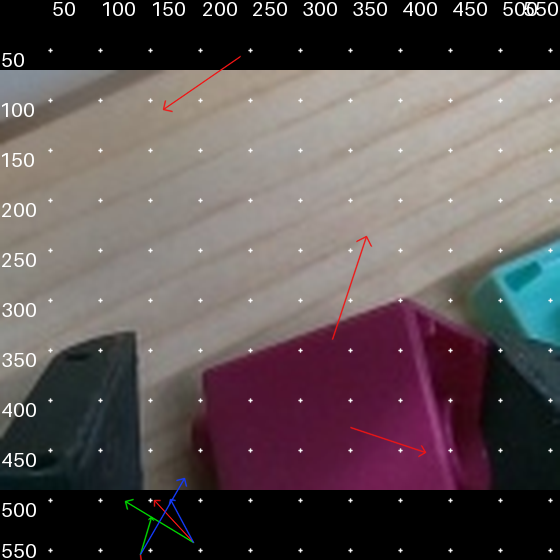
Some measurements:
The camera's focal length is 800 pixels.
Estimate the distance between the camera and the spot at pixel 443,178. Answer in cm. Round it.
13 cm.

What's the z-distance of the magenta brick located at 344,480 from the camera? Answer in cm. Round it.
8 cm.

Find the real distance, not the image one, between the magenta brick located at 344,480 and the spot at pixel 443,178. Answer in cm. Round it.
7 cm.

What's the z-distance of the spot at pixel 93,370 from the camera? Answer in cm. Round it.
8 cm.

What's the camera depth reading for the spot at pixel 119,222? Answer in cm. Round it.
12 cm.

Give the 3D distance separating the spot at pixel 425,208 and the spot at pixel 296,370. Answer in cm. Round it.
5 cm.

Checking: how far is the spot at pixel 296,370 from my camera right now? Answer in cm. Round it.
9 cm.

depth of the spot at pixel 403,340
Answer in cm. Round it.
8 cm.

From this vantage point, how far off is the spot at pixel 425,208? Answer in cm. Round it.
13 cm.

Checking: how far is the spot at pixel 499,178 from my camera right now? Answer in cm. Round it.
14 cm.

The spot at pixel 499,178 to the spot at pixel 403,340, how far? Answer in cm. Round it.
6 cm.

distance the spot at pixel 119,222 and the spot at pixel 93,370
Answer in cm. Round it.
4 cm.

